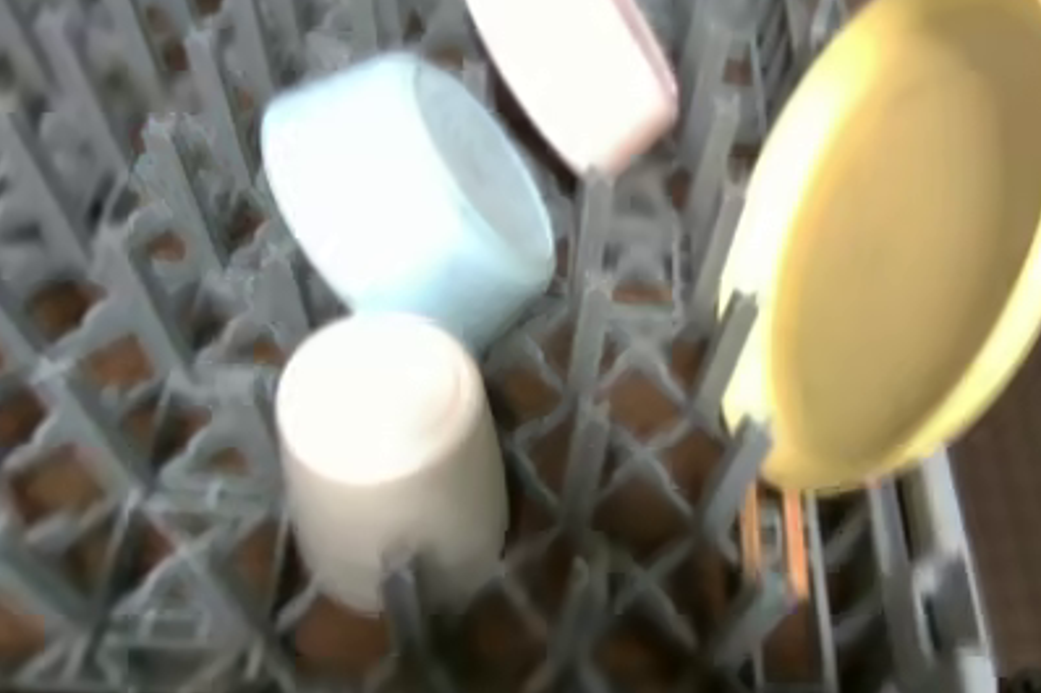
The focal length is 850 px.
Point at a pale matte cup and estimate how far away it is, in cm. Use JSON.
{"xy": [411, 207], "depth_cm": 27.5}
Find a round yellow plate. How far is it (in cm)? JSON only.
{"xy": [919, 192], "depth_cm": 30.7}
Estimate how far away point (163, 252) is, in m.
0.38
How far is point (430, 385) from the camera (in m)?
0.24
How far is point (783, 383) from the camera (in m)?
0.35
